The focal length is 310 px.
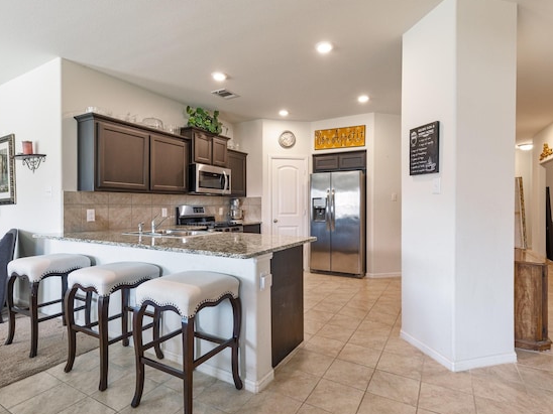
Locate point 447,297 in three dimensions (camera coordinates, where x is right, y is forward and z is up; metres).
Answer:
(1.18, 2.15, -0.63)

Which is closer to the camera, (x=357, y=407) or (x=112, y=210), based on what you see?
(x=357, y=407)

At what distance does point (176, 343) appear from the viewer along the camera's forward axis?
2235 millimetres

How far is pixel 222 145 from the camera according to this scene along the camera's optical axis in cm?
472

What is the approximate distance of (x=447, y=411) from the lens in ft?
5.55

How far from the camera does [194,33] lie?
8.56ft

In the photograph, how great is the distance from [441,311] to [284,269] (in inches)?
45.4

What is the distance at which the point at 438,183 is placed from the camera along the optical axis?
87.2 inches

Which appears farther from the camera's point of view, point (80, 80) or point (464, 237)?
point (80, 80)

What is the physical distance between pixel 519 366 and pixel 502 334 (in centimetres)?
22

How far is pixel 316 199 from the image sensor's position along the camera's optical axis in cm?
506

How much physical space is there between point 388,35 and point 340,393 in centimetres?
270

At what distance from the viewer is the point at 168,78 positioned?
3.51 meters

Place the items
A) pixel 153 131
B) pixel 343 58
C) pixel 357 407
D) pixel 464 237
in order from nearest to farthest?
1. pixel 357 407
2. pixel 464 237
3. pixel 343 58
4. pixel 153 131

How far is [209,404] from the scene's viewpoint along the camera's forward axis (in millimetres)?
1753

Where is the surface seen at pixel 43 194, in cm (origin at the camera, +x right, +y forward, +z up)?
(-238, 318, 12)

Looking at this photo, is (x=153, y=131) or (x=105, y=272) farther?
(x=153, y=131)

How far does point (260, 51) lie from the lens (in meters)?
2.91

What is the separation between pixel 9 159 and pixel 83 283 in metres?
2.53

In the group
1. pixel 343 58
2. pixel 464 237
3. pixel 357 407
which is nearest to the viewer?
pixel 357 407

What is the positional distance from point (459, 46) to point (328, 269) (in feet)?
11.7

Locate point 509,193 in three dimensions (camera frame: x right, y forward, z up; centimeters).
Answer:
(164, 220, 9)

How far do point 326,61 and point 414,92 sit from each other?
1.02 metres
